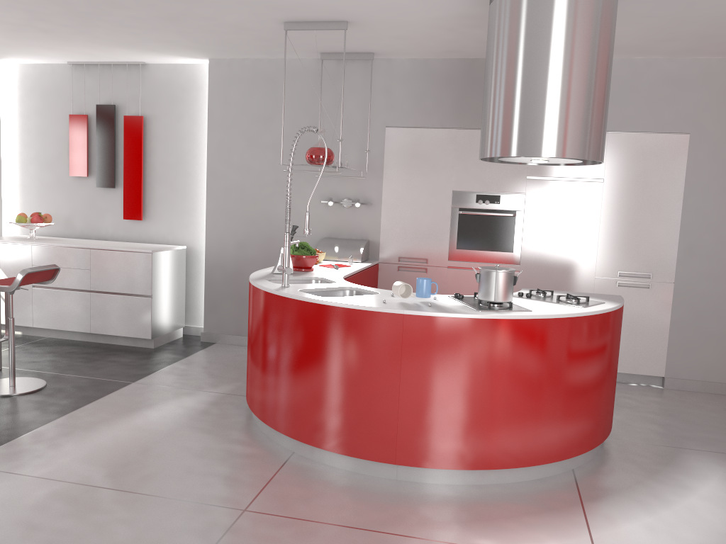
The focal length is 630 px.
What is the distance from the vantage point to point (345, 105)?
5432 millimetres

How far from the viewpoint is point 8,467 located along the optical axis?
3.11 metres

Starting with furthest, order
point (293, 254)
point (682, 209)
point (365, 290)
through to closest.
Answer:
point (682, 209)
point (293, 254)
point (365, 290)

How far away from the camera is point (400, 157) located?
17.6ft

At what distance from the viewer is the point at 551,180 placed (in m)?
5.13

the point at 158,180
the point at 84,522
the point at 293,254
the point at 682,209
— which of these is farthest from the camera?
the point at 158,180

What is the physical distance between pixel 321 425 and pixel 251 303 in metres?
0.94

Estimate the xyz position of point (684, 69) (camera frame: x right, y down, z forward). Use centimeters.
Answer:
(247, -156, 484)

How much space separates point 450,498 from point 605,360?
1174mm

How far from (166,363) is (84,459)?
1.89 meters

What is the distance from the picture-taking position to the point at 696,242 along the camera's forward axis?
4941 mm

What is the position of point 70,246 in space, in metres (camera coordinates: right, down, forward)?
(-2.61, -0.22, 5.62)

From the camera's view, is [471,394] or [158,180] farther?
[158,180]

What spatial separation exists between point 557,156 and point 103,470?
273 centimetres

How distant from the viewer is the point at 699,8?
365cm

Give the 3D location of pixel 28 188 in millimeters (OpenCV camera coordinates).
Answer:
(-3421, -852, 6434)

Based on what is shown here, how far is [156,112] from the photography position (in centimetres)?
604

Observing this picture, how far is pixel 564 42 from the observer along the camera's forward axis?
3.00m

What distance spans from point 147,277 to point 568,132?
3.84 metres

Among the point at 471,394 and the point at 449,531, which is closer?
the point at 449,531

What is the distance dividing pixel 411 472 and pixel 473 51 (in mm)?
3324

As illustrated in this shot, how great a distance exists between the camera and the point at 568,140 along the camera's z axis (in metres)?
3.06

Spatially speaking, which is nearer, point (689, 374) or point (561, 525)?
point (561, 525)
